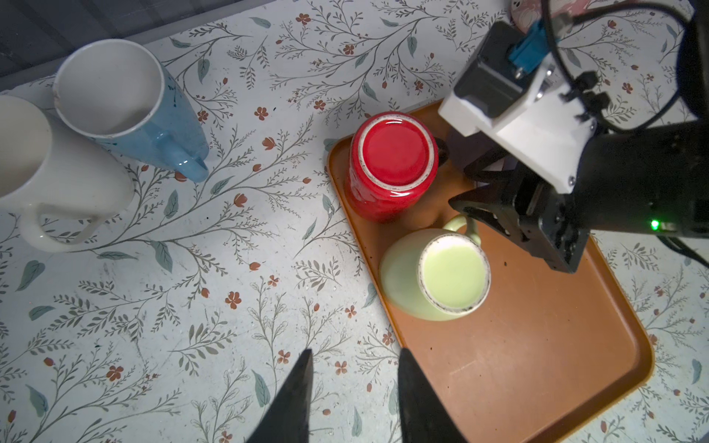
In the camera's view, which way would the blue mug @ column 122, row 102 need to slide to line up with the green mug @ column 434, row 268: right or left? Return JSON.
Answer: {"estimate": "right"}
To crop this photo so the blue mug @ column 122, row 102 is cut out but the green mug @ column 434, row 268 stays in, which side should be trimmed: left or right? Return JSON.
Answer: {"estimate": "left"}
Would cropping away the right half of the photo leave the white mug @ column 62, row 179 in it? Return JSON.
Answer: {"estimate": "yes"}
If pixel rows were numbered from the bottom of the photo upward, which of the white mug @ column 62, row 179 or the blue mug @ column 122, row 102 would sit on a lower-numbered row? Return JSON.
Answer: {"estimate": "the white mug"}
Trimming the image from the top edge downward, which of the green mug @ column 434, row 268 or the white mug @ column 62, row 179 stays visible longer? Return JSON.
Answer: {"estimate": "the green mug"}
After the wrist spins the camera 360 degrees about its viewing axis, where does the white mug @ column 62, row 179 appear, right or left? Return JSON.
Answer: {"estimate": "left"}
